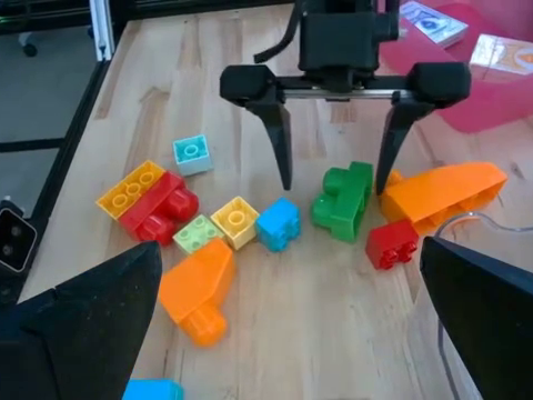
Q: If the camera were pointing due south, would the blue block at [279, 220] be west or east of the small red block at [392, 242]?
A: east B: west
A: A: east
Q: Of the two upright gridlines in a rule-of-thirds overlay, which one, right or left, is closer to the small red block at [392, 242]?
A: right B: left
A: A: right
